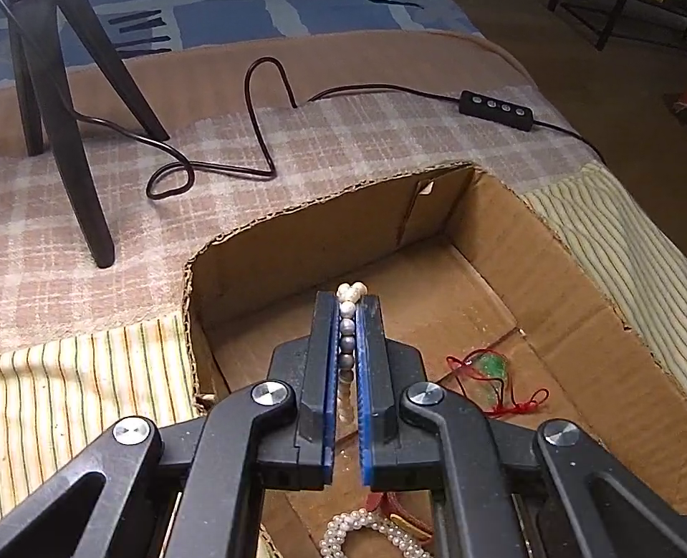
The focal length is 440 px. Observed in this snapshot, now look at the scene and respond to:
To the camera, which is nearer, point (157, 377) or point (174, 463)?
point (174, 463)

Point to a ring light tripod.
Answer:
(54, 72)

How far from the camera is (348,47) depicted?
38.8 cm

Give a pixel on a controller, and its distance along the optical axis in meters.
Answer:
(496, 108), 0.349 meters

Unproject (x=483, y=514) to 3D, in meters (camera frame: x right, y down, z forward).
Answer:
(0.019, 0.034, 0.054)

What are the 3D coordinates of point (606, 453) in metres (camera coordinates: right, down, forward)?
(0.045, 0.033, 0.064)

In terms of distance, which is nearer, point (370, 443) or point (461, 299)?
point (370, 443)

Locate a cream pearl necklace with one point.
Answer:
[347, 337]

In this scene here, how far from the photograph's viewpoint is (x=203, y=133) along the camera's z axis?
0.977ft

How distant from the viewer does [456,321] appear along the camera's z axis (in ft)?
0.779

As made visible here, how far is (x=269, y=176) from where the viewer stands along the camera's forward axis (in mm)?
285

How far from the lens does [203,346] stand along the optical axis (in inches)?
6.99

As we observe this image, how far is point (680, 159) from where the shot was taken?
100.9cm

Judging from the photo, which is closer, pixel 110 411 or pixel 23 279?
pixel 110 411

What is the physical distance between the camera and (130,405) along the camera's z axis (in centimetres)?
19.2

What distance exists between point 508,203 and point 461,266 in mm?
52

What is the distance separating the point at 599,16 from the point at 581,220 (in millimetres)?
1938

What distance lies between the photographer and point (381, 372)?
0.297 feet

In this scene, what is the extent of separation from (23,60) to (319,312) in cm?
23.7

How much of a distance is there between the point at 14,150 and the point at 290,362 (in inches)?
12.06
